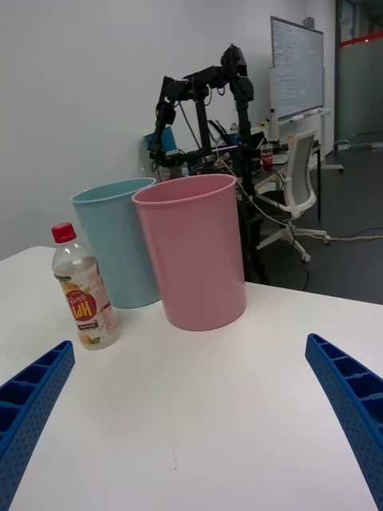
teleop here, will the cap fit between the pads at 1.3 centimeters open? True or false?
=> false
What gripper opening do I need for the bottle? Answer in cm.
=> I'd estimate 6.0 centimeters.
7 centimeters of clearance, enough for the pink bin near [193, 242]? True or false?
=> false
